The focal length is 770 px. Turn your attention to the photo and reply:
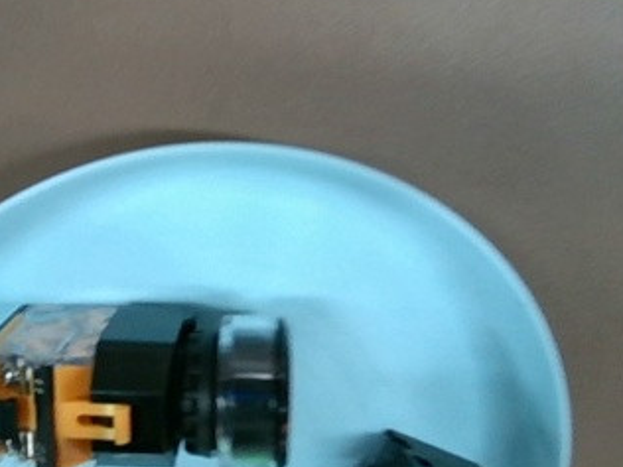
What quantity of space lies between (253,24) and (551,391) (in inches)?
4.70

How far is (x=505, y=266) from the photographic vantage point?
189mm

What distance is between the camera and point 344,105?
18.8cm

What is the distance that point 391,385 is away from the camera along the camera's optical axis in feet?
0.70

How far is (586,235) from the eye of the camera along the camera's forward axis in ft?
0.70

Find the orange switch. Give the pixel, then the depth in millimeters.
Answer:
[129,389], 157 millimeters

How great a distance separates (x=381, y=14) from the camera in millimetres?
183

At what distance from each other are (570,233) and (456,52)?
60mm

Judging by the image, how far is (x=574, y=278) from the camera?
21.7cm

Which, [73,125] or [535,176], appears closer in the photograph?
[73,125]

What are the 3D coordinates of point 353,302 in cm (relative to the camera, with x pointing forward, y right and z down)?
(20.3, 1.1, 1.8)

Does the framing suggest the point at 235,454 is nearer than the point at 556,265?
Yes

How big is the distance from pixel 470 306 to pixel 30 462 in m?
0.12

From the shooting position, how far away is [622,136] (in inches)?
8.11

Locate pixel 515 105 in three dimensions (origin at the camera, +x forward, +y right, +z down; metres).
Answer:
(0.197, 0.051, -0.032)

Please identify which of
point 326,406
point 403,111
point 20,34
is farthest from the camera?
point 326,406

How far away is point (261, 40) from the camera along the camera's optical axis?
178 millimetres
